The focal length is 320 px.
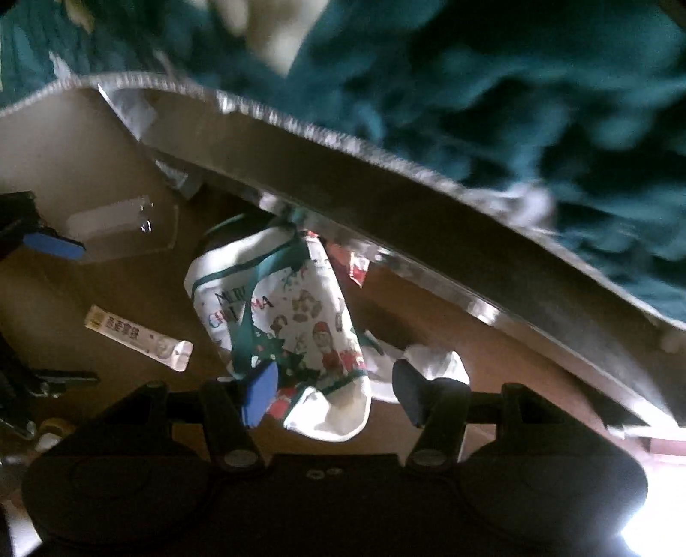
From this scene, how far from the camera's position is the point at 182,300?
0.293m

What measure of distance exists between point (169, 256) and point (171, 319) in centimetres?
6.8

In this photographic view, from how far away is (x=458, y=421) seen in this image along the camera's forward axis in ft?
0.232

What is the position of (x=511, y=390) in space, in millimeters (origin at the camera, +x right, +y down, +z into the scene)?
(52, 30, 81)

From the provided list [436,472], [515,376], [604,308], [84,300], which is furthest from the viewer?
[84,300]

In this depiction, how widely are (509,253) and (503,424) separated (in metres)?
0.134

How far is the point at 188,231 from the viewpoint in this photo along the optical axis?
309 millimetres

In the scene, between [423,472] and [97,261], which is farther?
[97,261]

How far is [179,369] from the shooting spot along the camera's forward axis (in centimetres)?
27.1

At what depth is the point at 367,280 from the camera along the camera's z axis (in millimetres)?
284

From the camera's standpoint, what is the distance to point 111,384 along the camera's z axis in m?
0.274

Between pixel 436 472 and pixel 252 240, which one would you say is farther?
pixel 252 240

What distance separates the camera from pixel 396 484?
0.162ft

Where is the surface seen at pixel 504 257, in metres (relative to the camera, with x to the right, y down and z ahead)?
(0.101, -0.020, 0.172)

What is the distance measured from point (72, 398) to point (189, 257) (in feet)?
0.770

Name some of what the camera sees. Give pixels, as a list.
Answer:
- crumpled white tissue (434, 362)
- red wrapper (358, 265)
- teal blanket (493, 93)

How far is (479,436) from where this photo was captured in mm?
236

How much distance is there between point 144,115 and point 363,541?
311 mm
